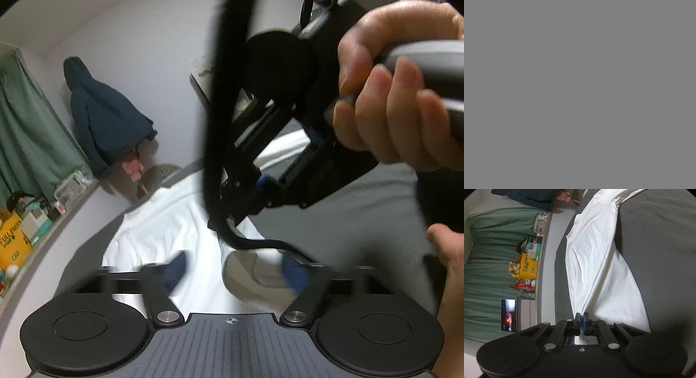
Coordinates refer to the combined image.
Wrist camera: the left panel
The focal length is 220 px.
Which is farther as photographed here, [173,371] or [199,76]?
[199,76]

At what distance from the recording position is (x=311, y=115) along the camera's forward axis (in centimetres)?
13.1

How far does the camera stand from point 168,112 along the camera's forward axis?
1.755 m

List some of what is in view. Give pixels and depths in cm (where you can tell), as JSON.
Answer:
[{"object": "grey bed", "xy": [363, 209], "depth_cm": 25.0}, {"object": "green curtain", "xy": [26, 131]}, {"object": "dark blue jacket", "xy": [108, 116], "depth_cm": 127.6}, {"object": "white garment", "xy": [162, 229], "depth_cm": 44.2}]

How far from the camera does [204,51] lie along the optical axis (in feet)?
5.280

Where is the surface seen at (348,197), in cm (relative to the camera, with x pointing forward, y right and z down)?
(28.5, 17.1, -0.8)

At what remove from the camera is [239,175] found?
0.159 metres

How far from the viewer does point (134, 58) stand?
1.457 meters

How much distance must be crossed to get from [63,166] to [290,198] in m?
1.639

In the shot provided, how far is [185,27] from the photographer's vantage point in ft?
4.797

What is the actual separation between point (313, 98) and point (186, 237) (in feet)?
1.037

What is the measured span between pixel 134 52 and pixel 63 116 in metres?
0.840

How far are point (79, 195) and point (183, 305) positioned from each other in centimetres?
122.3

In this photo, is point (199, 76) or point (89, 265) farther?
point (199, 76)

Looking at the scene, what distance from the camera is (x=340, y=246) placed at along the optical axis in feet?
0.738

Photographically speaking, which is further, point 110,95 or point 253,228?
point 110,95

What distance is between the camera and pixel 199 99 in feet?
5.861

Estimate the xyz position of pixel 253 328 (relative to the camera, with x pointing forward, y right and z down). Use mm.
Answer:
(58, 7, 39)
